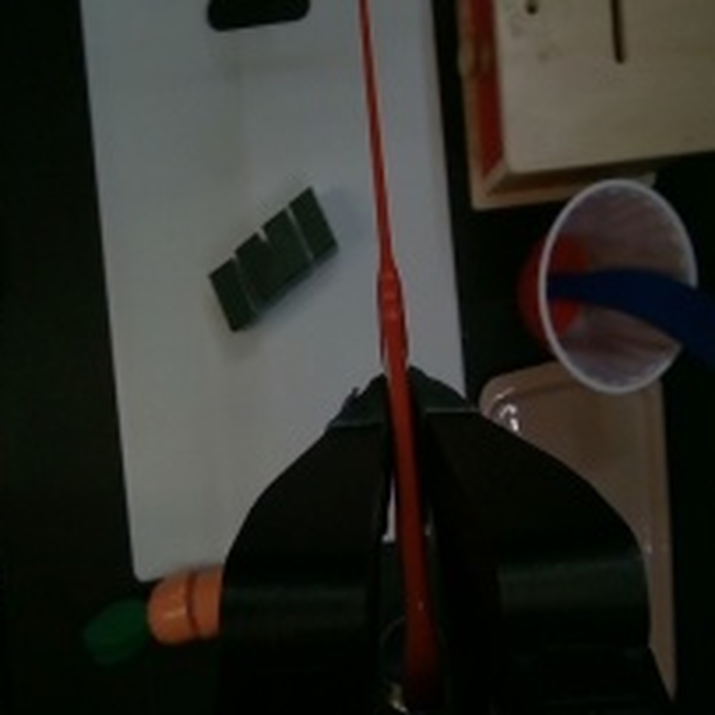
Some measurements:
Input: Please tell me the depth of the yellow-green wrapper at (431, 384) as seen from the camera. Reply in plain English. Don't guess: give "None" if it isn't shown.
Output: None
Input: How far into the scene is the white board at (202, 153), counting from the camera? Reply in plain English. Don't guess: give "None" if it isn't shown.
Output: The camera is separated from the white board at (202, 153) by 0.434 m.
